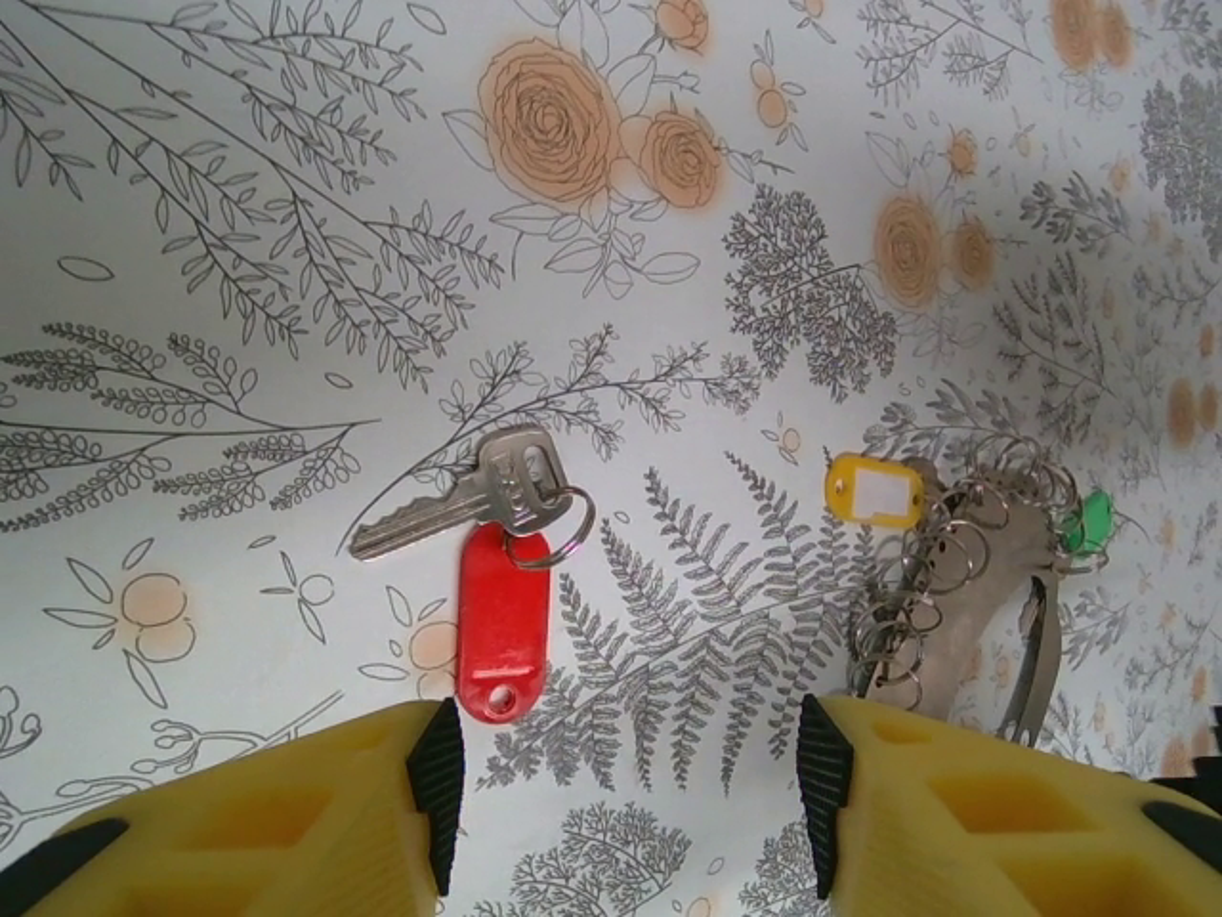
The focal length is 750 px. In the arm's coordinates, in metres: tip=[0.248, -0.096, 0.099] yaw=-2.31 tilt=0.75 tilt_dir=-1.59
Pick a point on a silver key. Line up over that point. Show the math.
Silver key: at (506, 491)
Where the gripper would land: (402, 621)
Error right in the picture ≈ 0.024 m
Error up in the picture ≈ 0.029 m
Picture right, in the arm's axes = (cos(yaw), sin(yaw)) = (cos(-2.31), sin(-2.31)) = (-0.674, -0.739)
Picture up, in the arm's axes = (-sin(yaw), cos(yaw)) = (0.739, -0.674)
Move = error right × picture right + error up × picture up = 0.024 × (-0.674, -0.739) + 0.029 × (0.739, -0.674) = (0.005, -0.037) m
Goal = tip + move = (0.248, -0.096) + (0.005, -0.037) = (0.253, -0.133) m
Length of the move = √(0.005² + (-0.037)²) = 0.037 m
Lined up before moving (within 0.02 m)? 0.037 ≥ 0.02, so no
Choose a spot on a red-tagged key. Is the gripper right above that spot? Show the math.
Red-tagged key: at (503, 600)
Where the gripper would land: (402, 621)
Error right in the picture ≈ 0.023 m
Error up in the picture ≈ 0.003 m
Picture right, in the arm's axes = (cos(yaw), sin(yaw)) = (cos(-2.31), sin(-2.31)) = (-0.674, -0.739)
Picture up, in the arm's axes = (-sin(yaw), cos(yaw)) = (0.739, -0.674)
Move = error right × picture right + error up × picture up = 0.023 × (-0.674, -0.739) + 0.003 × (0.739, -0.674) = (-0.013, -0.019) m
Goal = tip + move = (0.248, -0.096) + (-0.013, -0.019) = (0.235, -0.115) m
Length of the move = √((-0.013)² + (-0.019)²) = 0.023 m
Lined up (within 0.02 m)? 0.023 ≥ 0.02, so no
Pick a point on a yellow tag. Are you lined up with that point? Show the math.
Yellow tag: at (875, 491)
Where the gripper would land: (402, 621)
Error right in the picture ≈ 0.163 m
Error up in the picture ≈ 0.024 m
Picture right, in the arm's axes = (cos(yaw), sin(yaw)) = (cos(-2.31), sin(-2.31)) = (-0.674, -0.739)
Picture up, in the arm's axes = (-sin(yaw), cos(yaw)) = (0.739, -0.674)
Move = error right × picture right + error up × picture up = 0.163 × (-0.674, -0.739) + 0.024 × (0.739, -0.674) = (-0.092, -0.137) m
Goal = tip + move = (0.248, -0.096) + (-0.092, -0.137) = (0.156, -0.233) m
Length of the move = √((-0.092)² + (-0.137)²) = 0.165 m
Lined up (within 0.02 m)? 0.165 ≥ 0.02, so no
